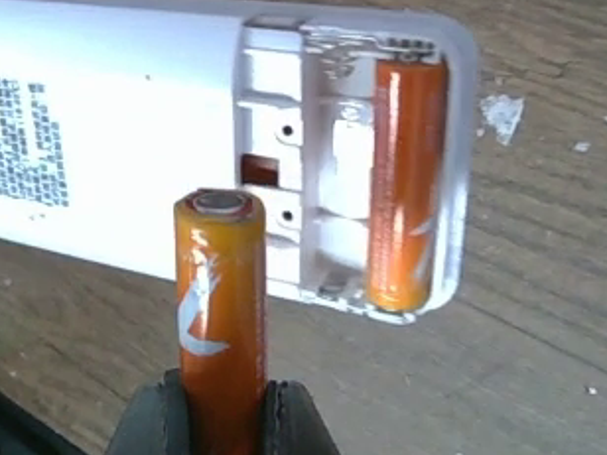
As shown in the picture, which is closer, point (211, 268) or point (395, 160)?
point (211, 268)

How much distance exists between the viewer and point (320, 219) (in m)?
0.135

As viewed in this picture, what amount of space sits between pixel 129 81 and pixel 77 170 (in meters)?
0.023

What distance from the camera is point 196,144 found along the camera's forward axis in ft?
0.429

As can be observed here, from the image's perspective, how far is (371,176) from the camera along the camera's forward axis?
12.6 cm

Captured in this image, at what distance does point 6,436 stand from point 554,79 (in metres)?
0.352

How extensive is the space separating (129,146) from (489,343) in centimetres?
23.5

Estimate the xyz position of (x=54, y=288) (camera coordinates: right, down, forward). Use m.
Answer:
(-0.139, 0.034, 0.424)

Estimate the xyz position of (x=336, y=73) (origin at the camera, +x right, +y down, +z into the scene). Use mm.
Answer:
(5, -25, 123)

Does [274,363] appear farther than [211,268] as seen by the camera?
Yes

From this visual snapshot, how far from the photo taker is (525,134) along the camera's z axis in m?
0.311

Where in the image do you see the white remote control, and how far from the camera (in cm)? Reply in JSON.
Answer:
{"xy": [115, 142], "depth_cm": 13.6}

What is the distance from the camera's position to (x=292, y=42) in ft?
0.395

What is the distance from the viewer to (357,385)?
0.362 meters

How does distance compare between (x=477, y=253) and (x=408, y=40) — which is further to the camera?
(x=477, y=253)

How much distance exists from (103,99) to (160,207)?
0.073ft

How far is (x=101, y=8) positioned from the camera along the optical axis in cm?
13.1

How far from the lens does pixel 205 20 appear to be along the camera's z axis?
4.92 inches
